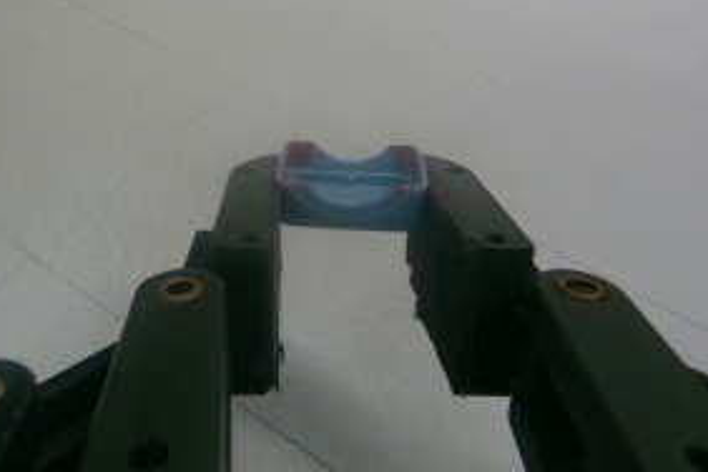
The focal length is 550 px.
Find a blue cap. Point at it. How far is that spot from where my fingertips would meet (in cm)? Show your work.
Where the fingertips would meet: at (340, 211), depth: about 11.2 cm
Blue cap: at (350, 192), depth: about 8.0 cm
Ahead = object depth - fingertip depth = 8.0 - 11.2 = -3.2 cm
Right of the fingertips: about -0.1 cm
Down from the fingertips: about -0.5 cm
Straight-line distance = sqrt(ahead^2 + right^2 + down^2) = sqrt((-3.2)^2 + (-0.1)^2 + (-0.5)^2) = 3.2 cm
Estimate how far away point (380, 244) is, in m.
0.163
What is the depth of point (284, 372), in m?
0.134
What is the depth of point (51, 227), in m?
0.152
